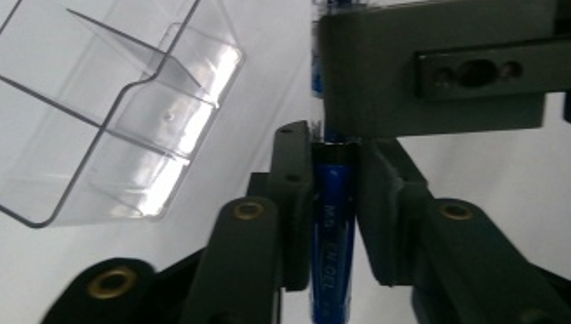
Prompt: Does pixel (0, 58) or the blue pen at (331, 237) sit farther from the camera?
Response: pixel (0, 58)

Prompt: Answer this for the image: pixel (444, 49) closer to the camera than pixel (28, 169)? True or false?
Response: true

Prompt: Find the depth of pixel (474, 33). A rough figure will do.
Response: 6 centimeters

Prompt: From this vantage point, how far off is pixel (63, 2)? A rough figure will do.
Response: 17 centimeters

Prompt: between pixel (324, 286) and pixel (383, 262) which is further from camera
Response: pixel (324, 286)

